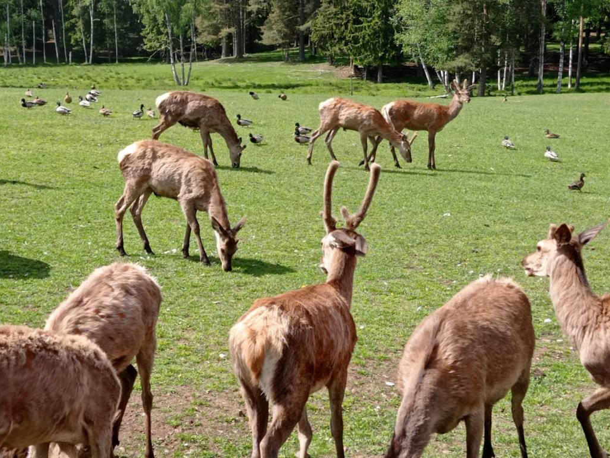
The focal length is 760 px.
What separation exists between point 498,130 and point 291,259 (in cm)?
1748

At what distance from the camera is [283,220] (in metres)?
14.0

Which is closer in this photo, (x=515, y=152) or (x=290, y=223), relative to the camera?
(x=290, y=223)

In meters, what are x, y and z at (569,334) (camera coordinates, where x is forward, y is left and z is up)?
(6.31, -2.20, -0.88)

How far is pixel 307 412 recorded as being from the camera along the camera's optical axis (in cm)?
665

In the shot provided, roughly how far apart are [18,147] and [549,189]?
521 inches

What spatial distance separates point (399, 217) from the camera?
1450 centimetres

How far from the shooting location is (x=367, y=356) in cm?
795

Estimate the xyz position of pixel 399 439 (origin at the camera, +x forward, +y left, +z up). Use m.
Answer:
(4.62, -0.58, -1.28)

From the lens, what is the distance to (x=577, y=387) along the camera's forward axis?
7450 millimetres

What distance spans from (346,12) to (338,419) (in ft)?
191

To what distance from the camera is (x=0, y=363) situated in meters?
3.89

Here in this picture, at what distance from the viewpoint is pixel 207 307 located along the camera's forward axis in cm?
923

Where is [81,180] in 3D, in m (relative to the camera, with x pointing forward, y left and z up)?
(16.15, 4.76, 1.02)

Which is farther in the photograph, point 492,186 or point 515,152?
point 515,152

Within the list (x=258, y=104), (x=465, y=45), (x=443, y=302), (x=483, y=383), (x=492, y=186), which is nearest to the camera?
(x=483, y=383)

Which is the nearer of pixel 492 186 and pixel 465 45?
pixel 492 186

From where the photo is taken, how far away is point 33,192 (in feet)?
48.6

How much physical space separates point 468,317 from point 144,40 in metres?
74.9

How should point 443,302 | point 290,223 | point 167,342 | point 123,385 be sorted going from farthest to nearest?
1. point 290,223
2. point 443,302
3. point 167,342
4. point 123,385

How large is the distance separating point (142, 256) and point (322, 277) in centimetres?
275

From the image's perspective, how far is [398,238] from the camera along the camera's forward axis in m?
13.0

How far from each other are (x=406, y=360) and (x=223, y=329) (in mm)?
3725
